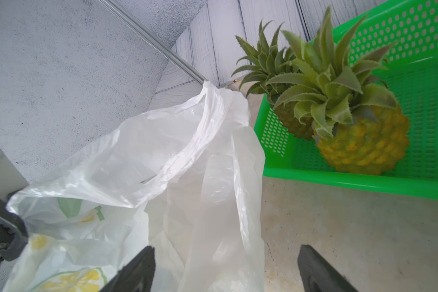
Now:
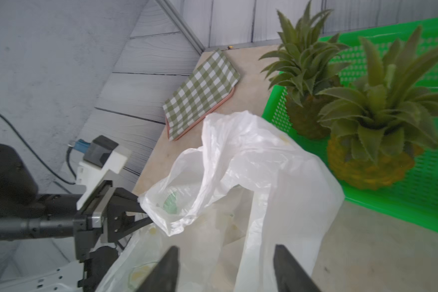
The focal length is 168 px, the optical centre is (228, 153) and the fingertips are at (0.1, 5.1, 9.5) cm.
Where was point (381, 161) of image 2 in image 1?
[351, 134]
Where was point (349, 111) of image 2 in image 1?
[295, 92]
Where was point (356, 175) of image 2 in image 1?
[345, 159]
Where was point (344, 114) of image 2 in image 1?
[291, 96]
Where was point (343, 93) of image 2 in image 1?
[284, 78]
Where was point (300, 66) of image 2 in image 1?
[267, 72]
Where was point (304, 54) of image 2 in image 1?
[261, 60]
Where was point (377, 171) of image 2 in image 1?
[356, 147]
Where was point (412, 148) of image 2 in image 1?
[373, 111]
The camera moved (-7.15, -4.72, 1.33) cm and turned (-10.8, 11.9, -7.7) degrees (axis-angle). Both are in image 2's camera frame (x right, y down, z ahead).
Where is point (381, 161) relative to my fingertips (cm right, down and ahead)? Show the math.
Match in image 1: (351, 134)
Lens distortion: small
Corrected for the turn = (351, 134) rotated by (10.8, -11.9, 7.7) degrees = (310, 118)
Parallax in x = 310 - 381 = -71 px
Pixels from centre = 310 - 228 = 82 px
Depth = (focal length * move right - pixels from centre * move ahead) / parallax = (168 * (-7.15) - 82 * 1.33) / (-71) = (-1201.2 - 109.06) / (-71) = -1310.26 / (-71) = 18.5 cm
Right of the camera = (x - centre x) * depth / focal length = (381 - 228) * 18.5 / 168 = 16.8 cm
Down from the camera = (y - centre y) * depth / focal length = (161 - 153) * 18.5 / 168 = 0.9 cm
From the fingertips = (right, down, depth) - fingertips = (16.8, 0.9, 18.5) - (0.1, 5.1, 9.5) = (16.7, -4.2, 9.0) cm
Would the fingertips close on that exact spot? no
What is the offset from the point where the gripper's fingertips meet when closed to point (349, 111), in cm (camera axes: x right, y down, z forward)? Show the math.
Match in image 1: (295, 92)
Lens distortion: small
Corrected for the turn = (295, 92) rotated by (10.8, -11.9, 7.7) degrees = (271, 66)
Parallax in x = 271 - 349 = -78 px
Pixels from centre = 271 - 228 = 43 px
Depth = (focal length * move right - pixels from centre * move ahead) / parallax = (168 * (-7.15) - 43 * 1.33) / (-78) = (-1201.2 - 57.19) / (-78) = -1258.39 / (-78) = 16.1 cm
Right of the camera ~ 11.6 cm
Down from the camera ~ -3.8 cm
From the fingertips = (right, down, depth) - fingertips = (11.6, -3.8, 16.1) - (0.1, 5.1, 9.5) = (11.5, -8.9, 6.6) cm
Would the fingertips close on that exact spot? no
